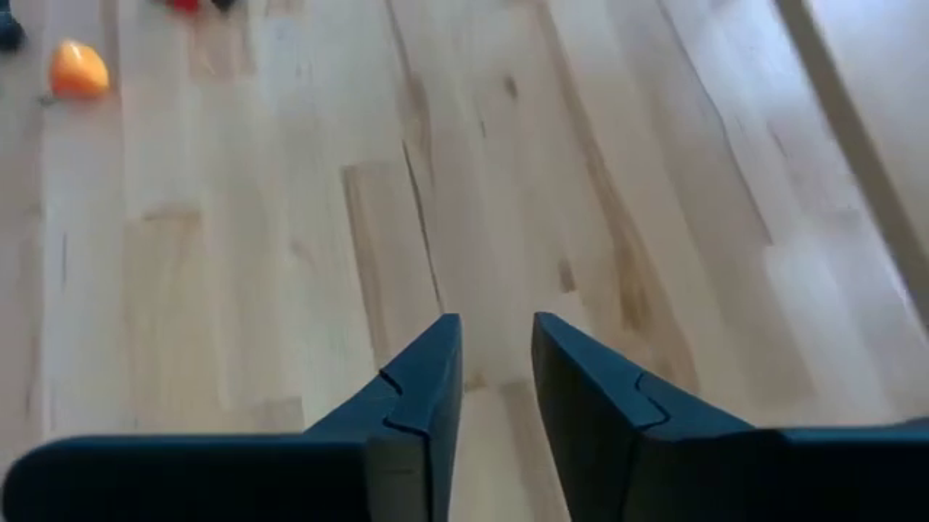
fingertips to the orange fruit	24 centimetres to the left / 6 centimetres up / 21 centimetres forward.
